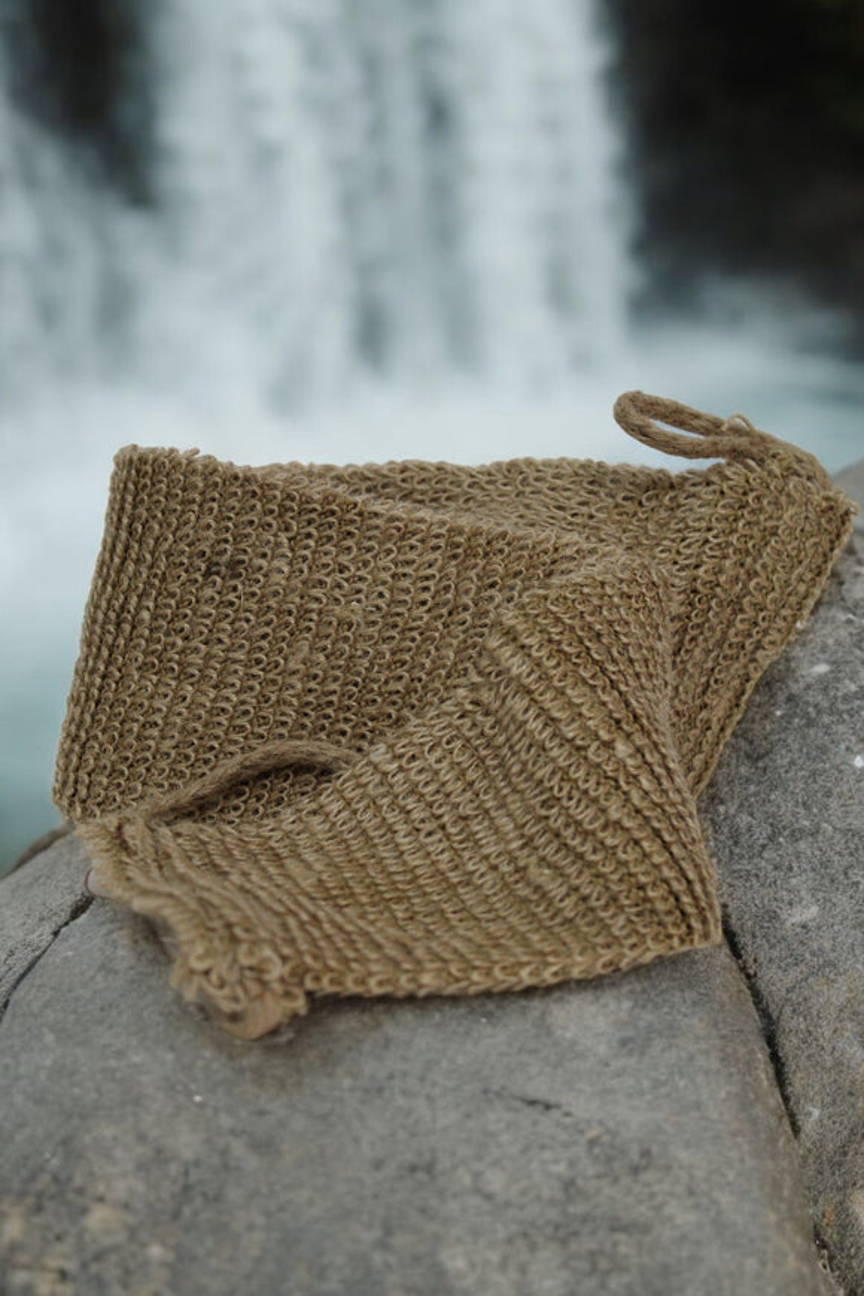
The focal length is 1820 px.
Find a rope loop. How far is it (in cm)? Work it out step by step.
Location: (690, 422)
Endpoints: (614, 411), (790, 447)
Size in pixels = √((790 - 614)² + (447 - 411)²) = 180 px
Real size ≈ 5.5 cm
Distance = focal length · real size / size in pixels = 1820 · 5.5 / 180 = 55.6 cm
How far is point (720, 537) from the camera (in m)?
0.534
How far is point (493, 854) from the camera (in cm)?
47.0
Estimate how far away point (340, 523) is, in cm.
52.5
